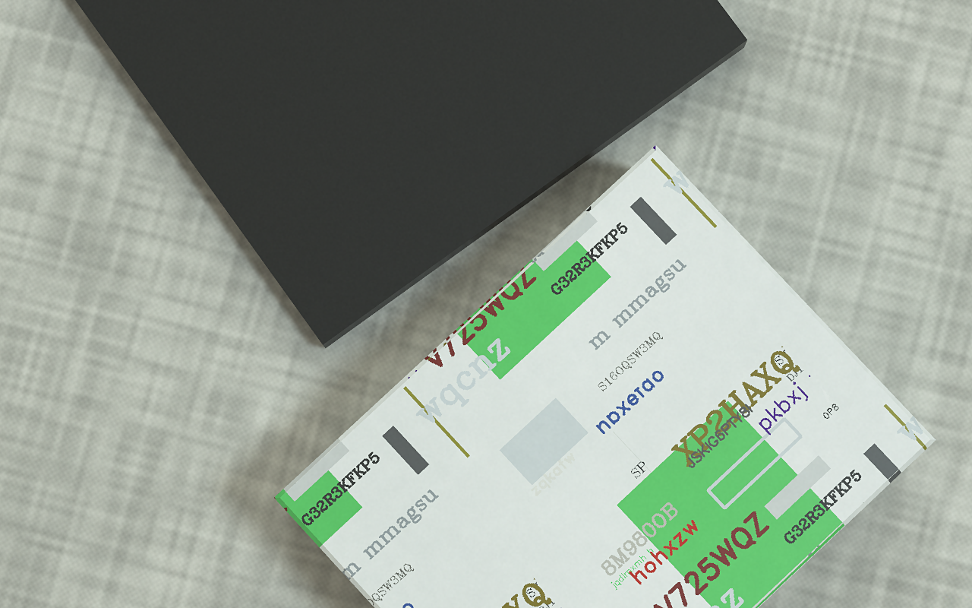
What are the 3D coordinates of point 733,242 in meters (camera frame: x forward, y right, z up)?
(0.441, 0.044, 0.011)

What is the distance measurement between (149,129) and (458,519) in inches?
3.99

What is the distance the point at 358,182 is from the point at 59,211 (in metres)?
0.06

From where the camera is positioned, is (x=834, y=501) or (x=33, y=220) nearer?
(x=834, y=501)

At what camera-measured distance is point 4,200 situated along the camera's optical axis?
47.5 centimetres

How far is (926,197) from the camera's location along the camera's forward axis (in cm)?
47.2

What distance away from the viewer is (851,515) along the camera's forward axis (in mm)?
435

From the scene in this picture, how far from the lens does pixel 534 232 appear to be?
47.3 cm

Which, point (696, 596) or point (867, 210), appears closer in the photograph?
point (696, 596)

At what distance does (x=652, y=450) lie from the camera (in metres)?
0.44

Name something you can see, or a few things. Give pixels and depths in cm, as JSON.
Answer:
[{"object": "box", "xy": [613, 429], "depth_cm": 43.7}]

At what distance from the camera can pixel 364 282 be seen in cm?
46.5

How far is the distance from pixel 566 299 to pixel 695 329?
0.93 inches

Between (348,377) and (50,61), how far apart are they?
0.08 meters

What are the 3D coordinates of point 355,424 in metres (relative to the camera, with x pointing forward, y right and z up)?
(0.439, -0.023, -0.021)

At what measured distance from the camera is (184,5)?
47.1 cm

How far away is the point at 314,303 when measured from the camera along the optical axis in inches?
18.29
